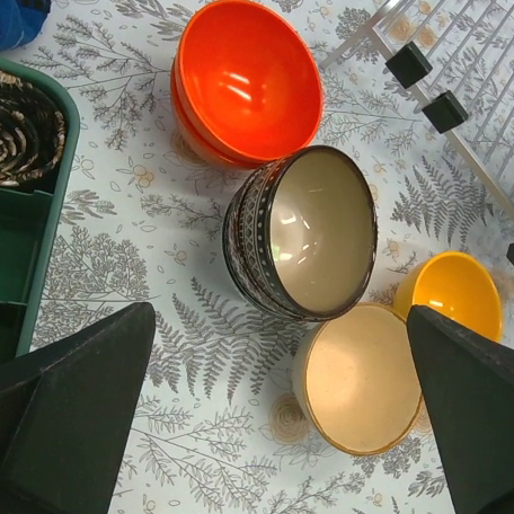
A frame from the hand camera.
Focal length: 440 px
<question>Which side should I shove the beige bowl near <361, 375> from, left or right, so it slides out of the frame across the more distant side edge?</question>
<answer>right</answer>
<question>If arms enter from the left and right edges of the photo and the nearer arm always does the grasp, should the right arm take the yellow-orange bowl near <457, 291>?</question>
<answer>yes</answer>
